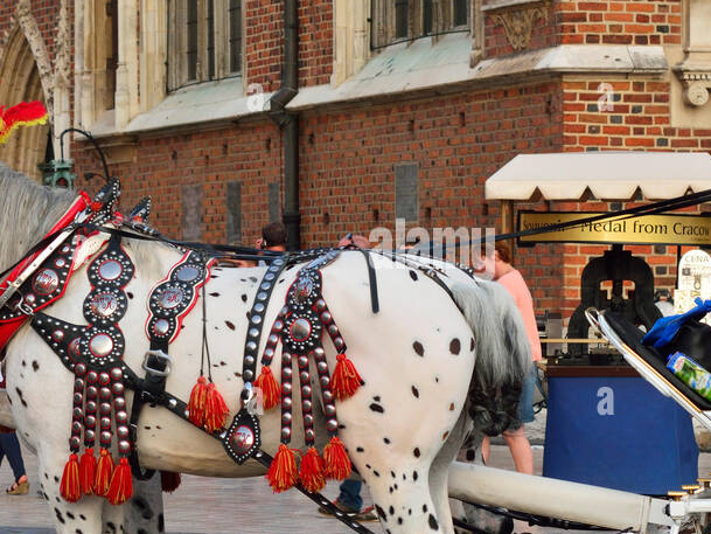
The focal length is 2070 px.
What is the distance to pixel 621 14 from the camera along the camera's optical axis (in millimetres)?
18453

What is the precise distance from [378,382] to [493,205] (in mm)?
12526

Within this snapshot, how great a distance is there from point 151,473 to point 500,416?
127 cm

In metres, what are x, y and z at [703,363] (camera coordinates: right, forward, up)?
(1.20, 7.07, -0.33)

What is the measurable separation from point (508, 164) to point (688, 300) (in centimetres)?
196

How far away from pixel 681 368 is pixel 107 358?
76.5 inches

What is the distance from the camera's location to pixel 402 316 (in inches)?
278

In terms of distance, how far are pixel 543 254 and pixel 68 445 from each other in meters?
11.9

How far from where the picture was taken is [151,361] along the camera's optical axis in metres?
7.04

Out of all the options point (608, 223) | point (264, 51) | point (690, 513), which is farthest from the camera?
point (264, 51)

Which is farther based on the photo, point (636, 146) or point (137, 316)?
point (636, 146)

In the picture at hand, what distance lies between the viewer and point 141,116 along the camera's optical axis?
89.0 feet

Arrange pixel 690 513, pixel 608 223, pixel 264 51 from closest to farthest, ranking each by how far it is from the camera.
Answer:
pixel 690 513 → pixel 608 223 → pixel 264 51

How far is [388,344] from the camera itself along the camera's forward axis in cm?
701

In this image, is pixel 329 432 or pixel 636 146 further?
pixel 636 146

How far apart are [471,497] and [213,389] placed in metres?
1.01

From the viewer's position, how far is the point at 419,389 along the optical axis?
6994mm

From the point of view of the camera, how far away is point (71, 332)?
714 cm

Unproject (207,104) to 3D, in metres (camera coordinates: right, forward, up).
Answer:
(-1.83, 25.67, 2.00)

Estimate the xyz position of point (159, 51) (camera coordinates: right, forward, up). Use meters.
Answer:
(-2.57, 27.34, 2.82)

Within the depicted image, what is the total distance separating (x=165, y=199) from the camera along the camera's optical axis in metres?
26.4

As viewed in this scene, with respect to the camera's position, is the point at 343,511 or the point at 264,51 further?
the point at 264,51

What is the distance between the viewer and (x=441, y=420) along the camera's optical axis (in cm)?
702
